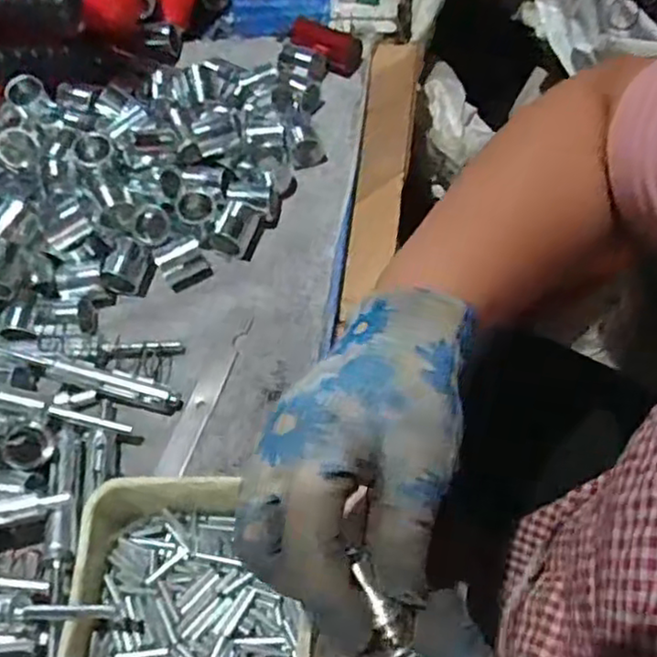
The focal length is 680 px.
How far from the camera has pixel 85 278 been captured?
512mm

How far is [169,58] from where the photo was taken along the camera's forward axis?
65.9 cm

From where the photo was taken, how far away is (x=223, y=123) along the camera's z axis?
1.720 ft

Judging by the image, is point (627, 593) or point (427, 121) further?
point (427, 121)

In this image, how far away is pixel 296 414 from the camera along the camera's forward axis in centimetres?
25.1

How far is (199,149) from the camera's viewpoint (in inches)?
21.11

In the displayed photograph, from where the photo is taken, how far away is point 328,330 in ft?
1.569

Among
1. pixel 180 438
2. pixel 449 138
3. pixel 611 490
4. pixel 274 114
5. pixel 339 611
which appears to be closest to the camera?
pixel 339 611

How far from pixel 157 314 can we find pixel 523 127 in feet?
0.939

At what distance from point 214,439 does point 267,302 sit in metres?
0.108

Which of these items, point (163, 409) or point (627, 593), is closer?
point (627, 593)

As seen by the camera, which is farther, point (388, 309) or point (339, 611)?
point (388, 309)

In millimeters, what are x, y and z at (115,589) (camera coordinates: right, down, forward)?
(-121, 149, 390)

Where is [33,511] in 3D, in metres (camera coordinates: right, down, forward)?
(-0.174, 0.108, 0.406)

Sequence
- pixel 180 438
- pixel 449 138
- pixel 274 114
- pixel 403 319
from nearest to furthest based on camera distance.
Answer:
pixel 403 319
pixel 180 438
pixel 274 114
pixel 449 138

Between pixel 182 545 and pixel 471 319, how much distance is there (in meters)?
0.232

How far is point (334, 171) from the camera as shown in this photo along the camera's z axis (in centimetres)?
56.0

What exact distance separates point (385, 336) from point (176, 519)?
21.5 centimetres

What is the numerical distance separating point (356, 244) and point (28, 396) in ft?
0.849

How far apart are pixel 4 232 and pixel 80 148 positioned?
0.083 metres

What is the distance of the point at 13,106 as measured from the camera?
564mm

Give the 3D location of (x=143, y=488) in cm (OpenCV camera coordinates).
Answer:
(-10.7, 9.3, 39.8)

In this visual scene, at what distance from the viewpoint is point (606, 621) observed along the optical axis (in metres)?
0.303
